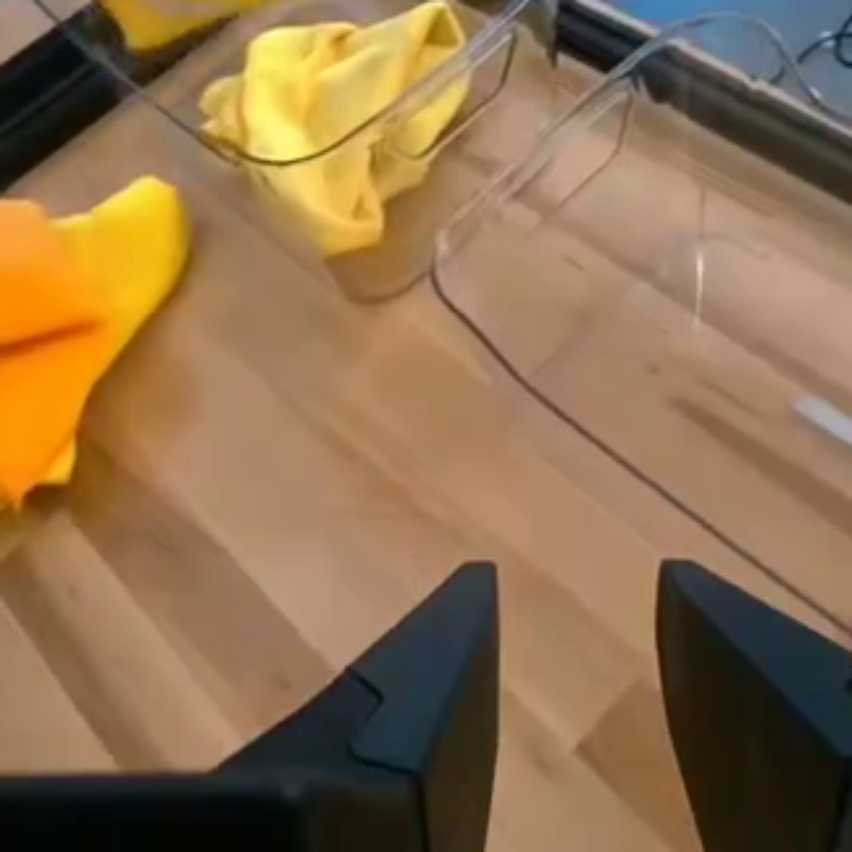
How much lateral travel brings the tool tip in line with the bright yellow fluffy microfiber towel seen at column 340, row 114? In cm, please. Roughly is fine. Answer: Left by 10 cm.
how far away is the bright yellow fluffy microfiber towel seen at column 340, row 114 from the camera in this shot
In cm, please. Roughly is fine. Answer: 44 cm.
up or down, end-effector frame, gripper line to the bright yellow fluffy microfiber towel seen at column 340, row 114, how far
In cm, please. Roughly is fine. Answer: Up by 6 cm.
